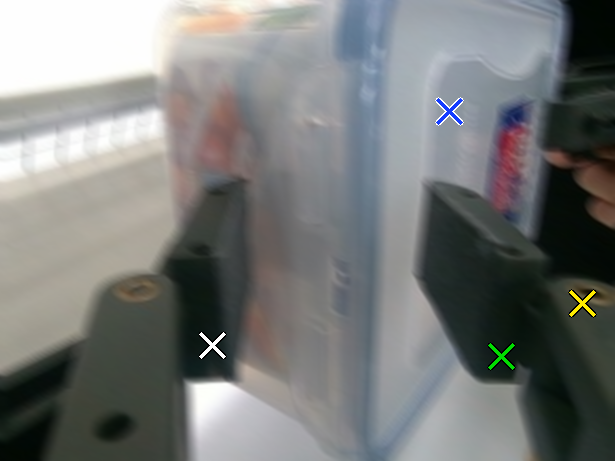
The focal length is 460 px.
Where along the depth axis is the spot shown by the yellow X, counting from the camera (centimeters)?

7.1

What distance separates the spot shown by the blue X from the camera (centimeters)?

15.1

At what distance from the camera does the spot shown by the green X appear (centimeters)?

8.5

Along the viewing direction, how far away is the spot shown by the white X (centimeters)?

8.5

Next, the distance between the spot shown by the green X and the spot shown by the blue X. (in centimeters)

9.2

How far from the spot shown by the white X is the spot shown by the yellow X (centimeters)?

6.3

